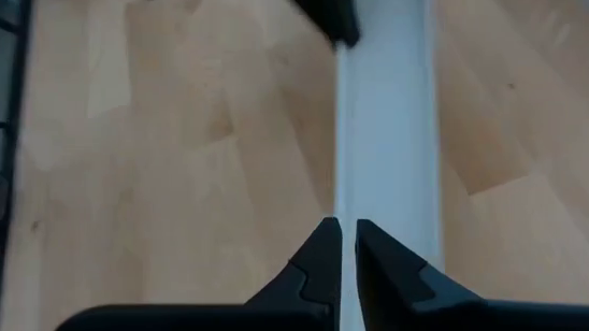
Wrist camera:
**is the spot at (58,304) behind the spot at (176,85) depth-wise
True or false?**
false

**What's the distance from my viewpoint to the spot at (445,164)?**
21.8 centimeters

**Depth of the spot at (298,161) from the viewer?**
25.0 centimeters

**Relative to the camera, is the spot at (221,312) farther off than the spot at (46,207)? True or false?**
false

